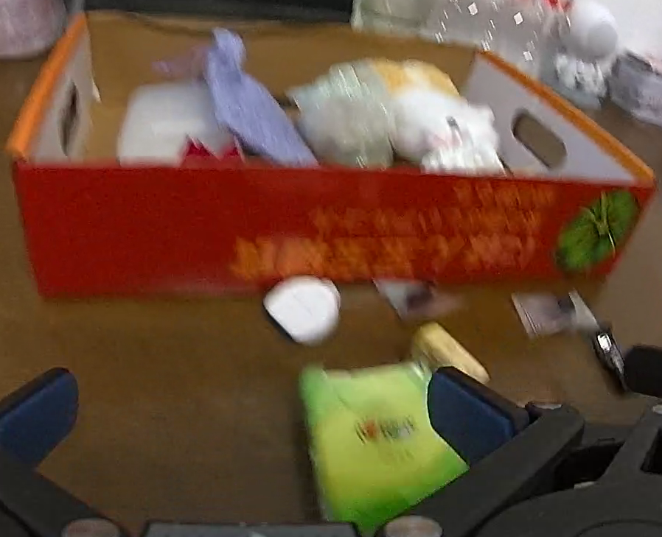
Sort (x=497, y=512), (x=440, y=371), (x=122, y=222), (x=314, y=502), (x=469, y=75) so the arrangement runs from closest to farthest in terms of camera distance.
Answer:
1. (x=497, y=512)
2. (x=440, y=371)
3. (x=314, y=502)
4. (x=122, y=222)
5. (x=469, y=75)

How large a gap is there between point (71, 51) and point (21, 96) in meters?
0.138

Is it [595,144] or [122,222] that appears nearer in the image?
[122,222]

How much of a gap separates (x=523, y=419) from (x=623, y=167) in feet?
0.864

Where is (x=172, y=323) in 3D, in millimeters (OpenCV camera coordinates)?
(-66, 24, 226)

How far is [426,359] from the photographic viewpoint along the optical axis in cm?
21.8

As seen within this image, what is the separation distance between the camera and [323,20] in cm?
48.8

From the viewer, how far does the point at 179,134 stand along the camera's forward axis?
0.262 meters

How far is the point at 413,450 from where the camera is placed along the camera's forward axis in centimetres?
17.4

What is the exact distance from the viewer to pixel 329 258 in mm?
243

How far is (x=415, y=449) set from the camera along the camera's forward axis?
17.4cm

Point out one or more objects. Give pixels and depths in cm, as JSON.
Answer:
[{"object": "white round case", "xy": [301, 307], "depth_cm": 23.3}, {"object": "red cardboard box", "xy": [183, 229], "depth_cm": 21.2}, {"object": "yellow block", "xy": [449, 347], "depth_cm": 21.4}, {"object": "green packet", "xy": [366, 444], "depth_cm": 17.4}, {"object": "black clip", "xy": [604, 341], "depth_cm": 26.0}]

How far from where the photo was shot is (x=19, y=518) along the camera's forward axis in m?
0.058

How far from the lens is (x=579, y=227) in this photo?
278 mm

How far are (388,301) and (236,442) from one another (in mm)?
106

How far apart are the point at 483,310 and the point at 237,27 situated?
267 mm

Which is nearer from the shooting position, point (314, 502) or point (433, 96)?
point (314, 502)

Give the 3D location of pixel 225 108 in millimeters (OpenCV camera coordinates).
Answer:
(-52, -81, 269)
